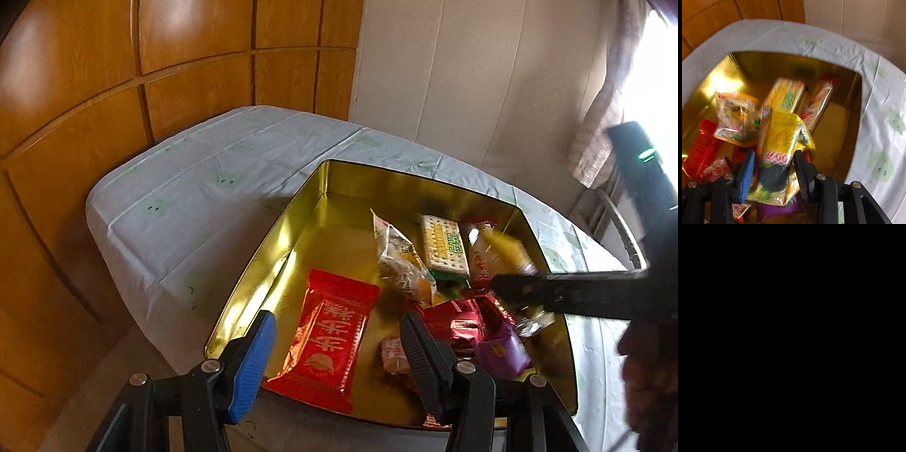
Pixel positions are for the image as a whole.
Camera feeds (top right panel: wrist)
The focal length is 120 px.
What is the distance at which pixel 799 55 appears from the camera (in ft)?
0.67

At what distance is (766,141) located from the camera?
0.331 ft

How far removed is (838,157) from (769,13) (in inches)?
41.41

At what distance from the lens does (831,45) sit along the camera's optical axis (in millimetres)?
297

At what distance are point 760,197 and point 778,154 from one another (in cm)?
4.2

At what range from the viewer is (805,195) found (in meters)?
0.07

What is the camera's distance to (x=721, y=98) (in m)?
0.16

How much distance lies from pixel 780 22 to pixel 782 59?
0.34m

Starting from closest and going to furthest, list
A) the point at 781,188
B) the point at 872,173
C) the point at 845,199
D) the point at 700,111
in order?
1. the point at 845,199
2. the point at 781,188
3. the point at 872,173
4. the point at 700,111

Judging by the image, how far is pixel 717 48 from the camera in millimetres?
369

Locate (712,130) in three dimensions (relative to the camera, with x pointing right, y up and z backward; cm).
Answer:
(-13.5, -3.0, -17.3)

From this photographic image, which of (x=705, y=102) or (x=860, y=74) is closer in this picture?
(x=860, y=74)

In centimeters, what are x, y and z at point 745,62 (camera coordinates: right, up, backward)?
(-11.3, 12.0, -26.3)

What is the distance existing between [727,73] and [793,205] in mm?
288

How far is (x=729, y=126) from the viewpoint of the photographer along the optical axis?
0.500 feet

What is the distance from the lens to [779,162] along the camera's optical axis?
94 millimetres

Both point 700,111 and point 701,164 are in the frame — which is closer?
point 701,164
